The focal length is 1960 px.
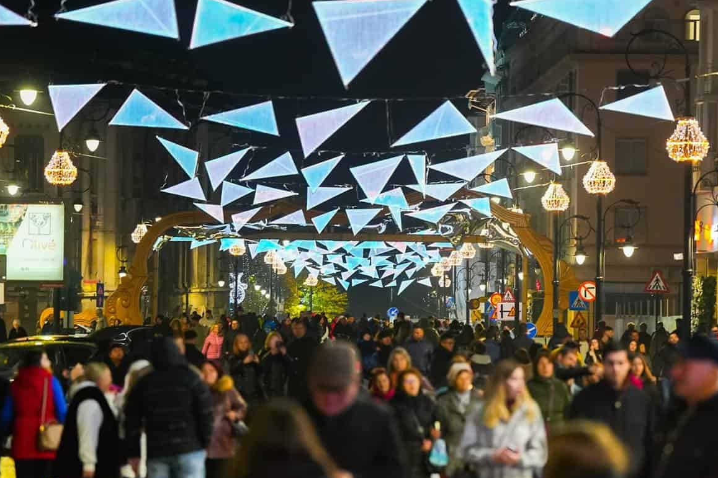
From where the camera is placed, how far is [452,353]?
85.2 feet

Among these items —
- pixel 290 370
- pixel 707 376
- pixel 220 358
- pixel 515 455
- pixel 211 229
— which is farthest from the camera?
pixel 211 229

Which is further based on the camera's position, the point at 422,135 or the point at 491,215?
the point at 491,215

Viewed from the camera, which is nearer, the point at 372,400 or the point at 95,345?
the point at 372,400

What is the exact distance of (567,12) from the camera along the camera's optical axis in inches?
826

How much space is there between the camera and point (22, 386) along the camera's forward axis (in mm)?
16073

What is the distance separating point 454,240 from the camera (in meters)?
70.6

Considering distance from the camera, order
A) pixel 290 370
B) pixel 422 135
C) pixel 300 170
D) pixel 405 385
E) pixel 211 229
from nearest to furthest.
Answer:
1. pixel 405 385
2. pixel 290 370
3. pixel 422 135
4. pixel 300 170
5. pixel 211 229

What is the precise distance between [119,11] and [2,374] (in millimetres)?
5018

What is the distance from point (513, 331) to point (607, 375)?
30.4 m

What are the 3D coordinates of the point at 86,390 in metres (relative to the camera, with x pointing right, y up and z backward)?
(-2.06, -1.15, -14.87)

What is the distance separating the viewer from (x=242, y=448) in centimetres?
582

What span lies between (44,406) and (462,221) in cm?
5751

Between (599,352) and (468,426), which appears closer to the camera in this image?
(468,426)

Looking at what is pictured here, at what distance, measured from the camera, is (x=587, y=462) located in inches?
217

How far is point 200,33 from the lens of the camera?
23.7 metres

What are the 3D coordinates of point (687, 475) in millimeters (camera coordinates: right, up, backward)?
(1401, -1009, -8318)

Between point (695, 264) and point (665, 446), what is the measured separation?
187 ft

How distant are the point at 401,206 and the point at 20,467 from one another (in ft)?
165

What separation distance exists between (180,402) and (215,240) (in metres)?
63.7

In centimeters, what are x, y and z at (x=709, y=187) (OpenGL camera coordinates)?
(1100, 162, -6131)

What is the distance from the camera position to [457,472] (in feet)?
41.3

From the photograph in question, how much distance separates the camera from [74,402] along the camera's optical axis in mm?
14996
